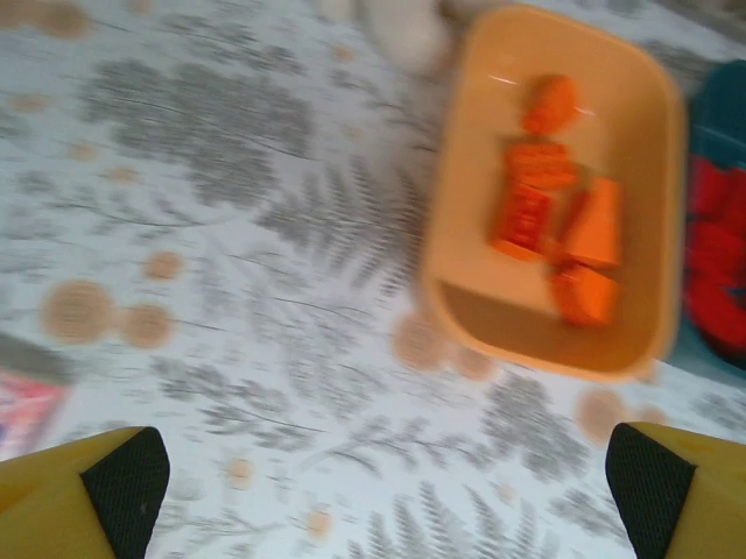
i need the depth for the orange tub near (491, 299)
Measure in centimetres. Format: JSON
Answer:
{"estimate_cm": 32.7}
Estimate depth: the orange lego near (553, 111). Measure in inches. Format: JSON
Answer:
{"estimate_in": 13.5}
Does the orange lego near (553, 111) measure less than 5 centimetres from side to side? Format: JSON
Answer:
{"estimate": true}
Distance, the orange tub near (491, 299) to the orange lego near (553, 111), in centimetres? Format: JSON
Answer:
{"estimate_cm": 15.3}
